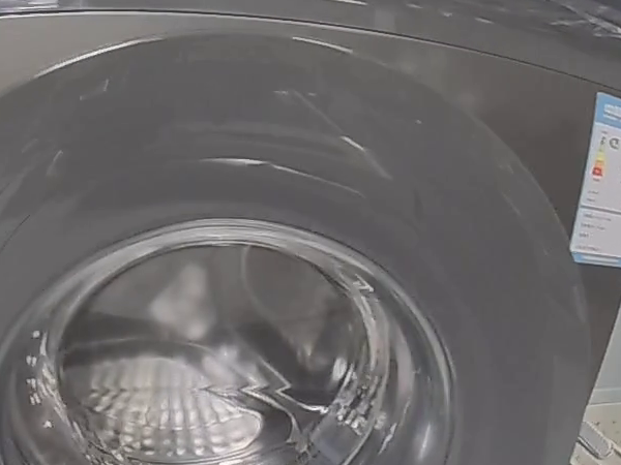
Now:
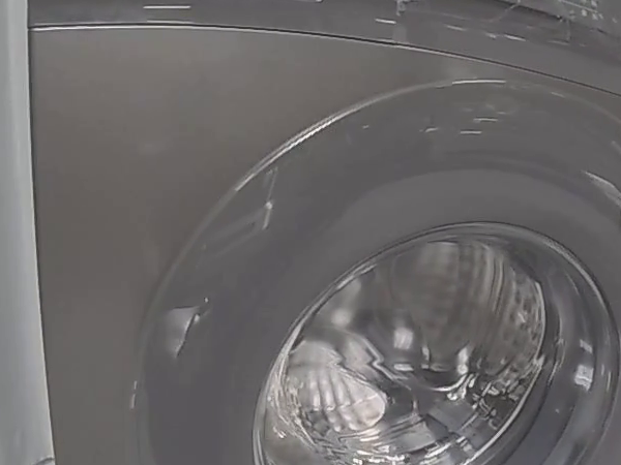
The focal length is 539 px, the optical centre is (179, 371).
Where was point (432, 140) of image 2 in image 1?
[108, 119]
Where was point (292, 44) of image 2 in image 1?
out of view
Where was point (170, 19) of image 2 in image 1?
out of view
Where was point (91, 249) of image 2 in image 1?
out of view
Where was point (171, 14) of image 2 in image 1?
out of view
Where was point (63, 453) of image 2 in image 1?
out of view
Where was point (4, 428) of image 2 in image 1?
out of view
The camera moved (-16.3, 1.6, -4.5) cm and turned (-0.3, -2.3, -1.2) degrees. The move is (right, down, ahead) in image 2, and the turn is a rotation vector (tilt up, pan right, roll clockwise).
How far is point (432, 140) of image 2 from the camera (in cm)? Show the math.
In image 1: (108, 119)
Lens distortion: too large to triangulate
Depth by eye ≈ 27.3 cm
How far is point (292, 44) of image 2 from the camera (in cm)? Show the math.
In image 1: out of view, so can't triangulate
Depth by eye ≈ 27.6 cm
